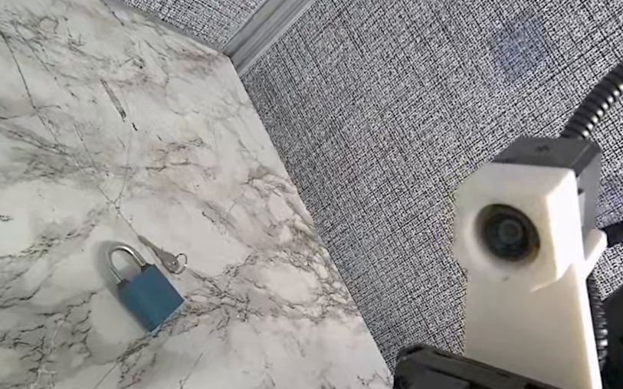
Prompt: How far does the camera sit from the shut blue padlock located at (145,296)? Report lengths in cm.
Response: 40.0

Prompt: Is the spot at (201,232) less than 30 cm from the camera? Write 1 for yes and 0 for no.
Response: 0

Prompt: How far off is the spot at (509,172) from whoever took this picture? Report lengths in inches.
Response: 6.1

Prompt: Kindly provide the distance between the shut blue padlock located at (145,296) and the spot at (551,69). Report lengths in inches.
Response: 22.5

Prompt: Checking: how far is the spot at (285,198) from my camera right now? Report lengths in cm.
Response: 72.2

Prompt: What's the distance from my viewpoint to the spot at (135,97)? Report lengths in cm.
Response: 57.5

